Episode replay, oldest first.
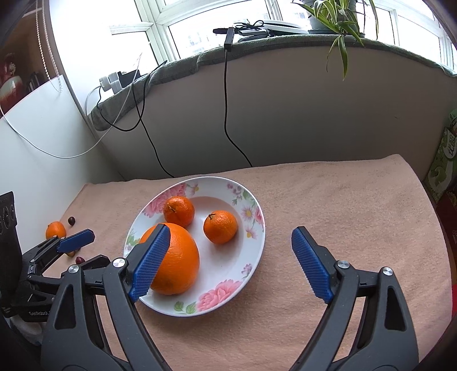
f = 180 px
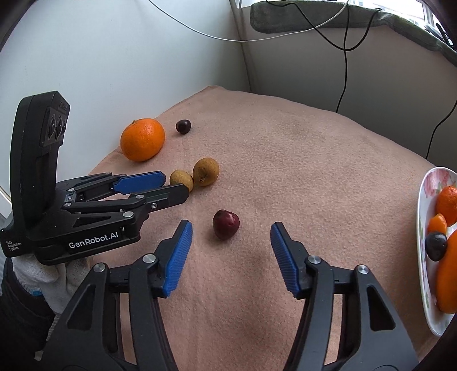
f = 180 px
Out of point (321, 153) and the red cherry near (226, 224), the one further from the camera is point (321, 153).
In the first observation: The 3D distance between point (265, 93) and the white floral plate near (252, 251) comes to 29.5 cm.
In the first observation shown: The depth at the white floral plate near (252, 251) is 15.3 cm.
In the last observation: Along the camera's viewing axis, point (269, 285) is 11.0 cm out.
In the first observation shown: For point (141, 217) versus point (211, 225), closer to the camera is point (211, 225).
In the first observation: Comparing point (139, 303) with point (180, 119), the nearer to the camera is point (139, 303).
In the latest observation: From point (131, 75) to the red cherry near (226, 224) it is 29.2 cm.
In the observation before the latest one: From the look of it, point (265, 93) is 31.7 cm from the camera.
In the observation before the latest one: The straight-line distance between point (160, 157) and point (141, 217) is 29.0 cm.
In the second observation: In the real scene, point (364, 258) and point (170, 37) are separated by 42.6 cm, point to point.
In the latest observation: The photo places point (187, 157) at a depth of 22.2 cm.
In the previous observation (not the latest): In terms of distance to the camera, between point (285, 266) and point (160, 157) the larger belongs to point (160, 157).
